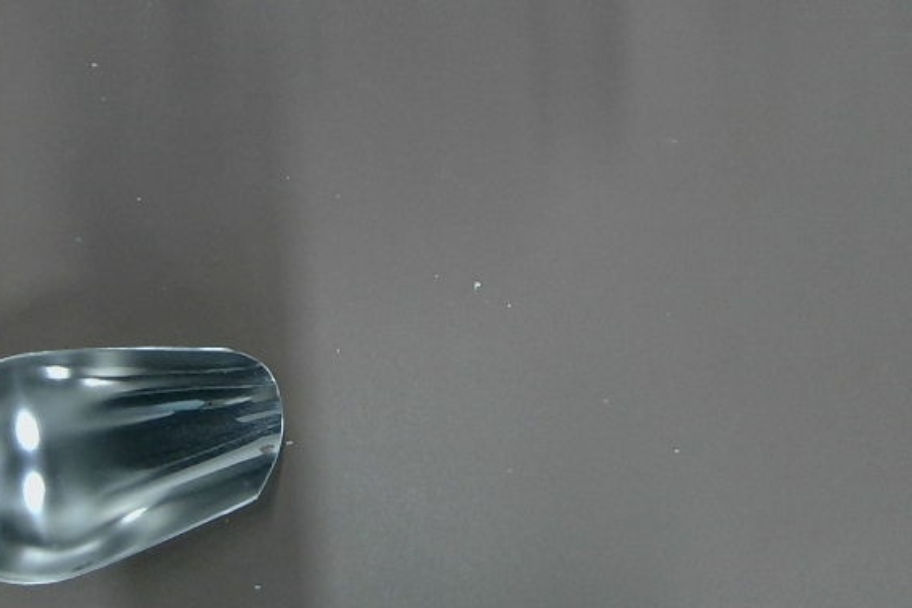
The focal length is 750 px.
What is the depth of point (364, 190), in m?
0.343
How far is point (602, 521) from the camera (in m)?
0.350
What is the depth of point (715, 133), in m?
0.339
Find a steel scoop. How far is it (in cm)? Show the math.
Position in the image: (105, 453)
Edges: (74, 349), (87, 573)
Size in the image = sqrt((87 - 74)^2 + (573 - 349)^2) = 224 px
Actual size ≈ 9.5 cm
Distance = focal length * actual size / size in the image = 750 * 9.5 / 224 = 31.8 cm
